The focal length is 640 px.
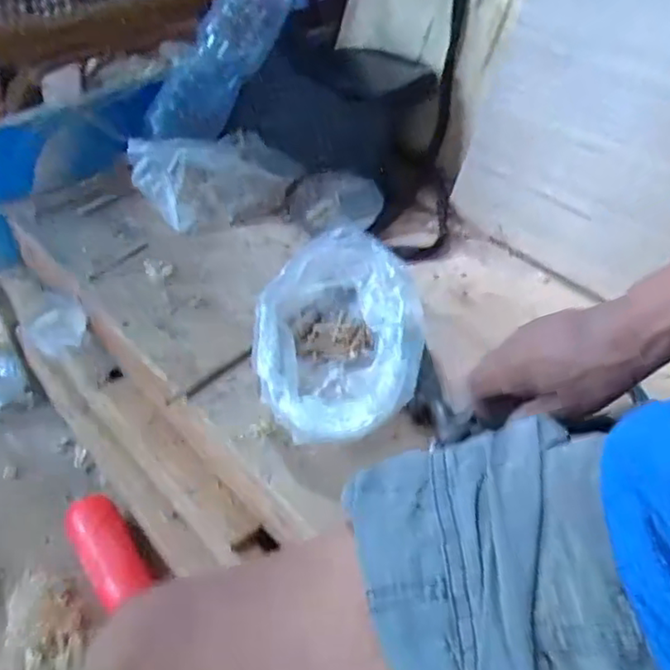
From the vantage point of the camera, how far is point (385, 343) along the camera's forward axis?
498mm

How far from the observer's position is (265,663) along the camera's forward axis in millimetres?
300

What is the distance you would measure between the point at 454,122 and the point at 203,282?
351 millimetres

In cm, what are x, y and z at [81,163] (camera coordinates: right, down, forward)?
(-26.2, -17.8, 66.5)

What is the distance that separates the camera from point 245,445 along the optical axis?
466mm

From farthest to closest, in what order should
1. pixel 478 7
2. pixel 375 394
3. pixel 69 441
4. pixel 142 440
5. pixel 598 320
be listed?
1. pixel 69 441
2. pixel 478 7
3. pixel 142 440
4. pixel 375 394
5. pixel 598 320

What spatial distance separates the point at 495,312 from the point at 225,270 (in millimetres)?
264

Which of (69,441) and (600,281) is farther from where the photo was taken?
(69,441)

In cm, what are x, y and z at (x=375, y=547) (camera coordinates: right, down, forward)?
(1.9, 10.3, 31.1)

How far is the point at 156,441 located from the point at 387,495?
0.933 ft

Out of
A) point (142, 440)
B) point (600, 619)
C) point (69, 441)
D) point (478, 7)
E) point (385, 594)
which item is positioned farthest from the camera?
point (69, 441)

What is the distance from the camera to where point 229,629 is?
1.007 feet

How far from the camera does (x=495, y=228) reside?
66.2cm

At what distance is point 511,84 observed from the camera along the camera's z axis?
25.13 inches

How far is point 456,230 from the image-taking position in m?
0.68

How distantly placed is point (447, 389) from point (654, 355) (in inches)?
6.91

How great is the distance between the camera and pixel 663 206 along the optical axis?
1.853 ft

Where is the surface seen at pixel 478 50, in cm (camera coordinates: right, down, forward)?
(15.7, -31.2, 70.5)

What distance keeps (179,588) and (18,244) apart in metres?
0.48

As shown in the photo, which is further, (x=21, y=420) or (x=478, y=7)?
(x=21, y=420)

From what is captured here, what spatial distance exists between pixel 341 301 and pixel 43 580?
17.00 inches

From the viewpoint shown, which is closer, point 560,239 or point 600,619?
point 600,619

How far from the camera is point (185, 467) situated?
0.53m
